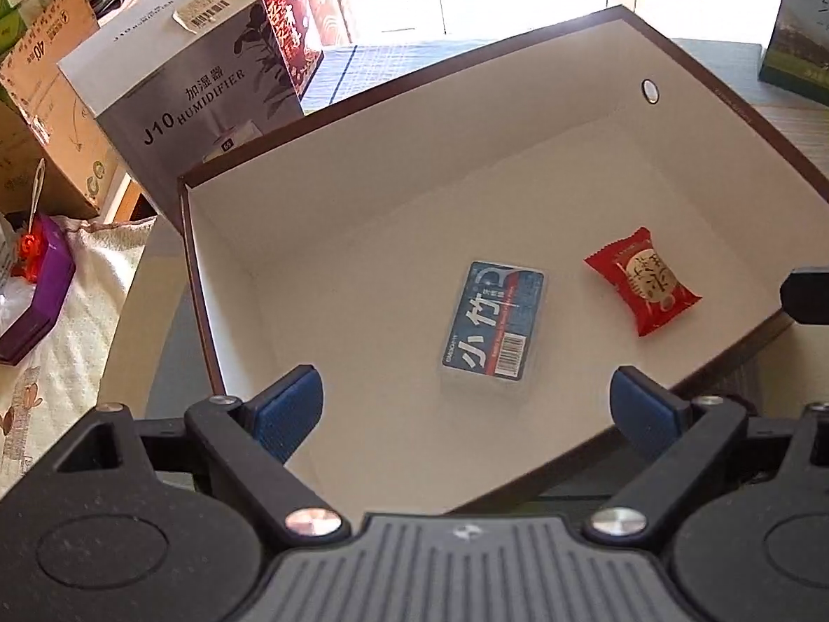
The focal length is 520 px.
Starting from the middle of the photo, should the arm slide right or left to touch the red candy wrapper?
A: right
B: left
A

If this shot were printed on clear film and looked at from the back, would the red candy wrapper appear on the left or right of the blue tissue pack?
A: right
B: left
B

